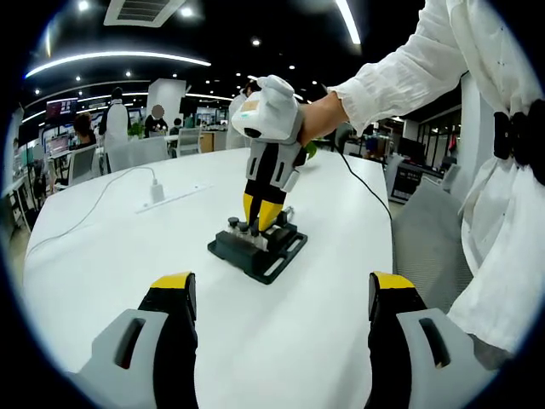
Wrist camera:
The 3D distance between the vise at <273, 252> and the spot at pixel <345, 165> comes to 116.9cm.
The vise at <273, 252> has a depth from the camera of 29.4cm.
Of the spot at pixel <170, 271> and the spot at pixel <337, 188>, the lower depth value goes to the spot at pixel <170, 271>.
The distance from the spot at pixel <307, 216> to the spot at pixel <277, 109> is 32.4cm.
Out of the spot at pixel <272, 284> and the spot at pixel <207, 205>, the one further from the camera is the spot at pixel <207, 205>.
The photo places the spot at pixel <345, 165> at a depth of 129.1cm.
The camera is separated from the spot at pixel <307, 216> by 46.5cm.
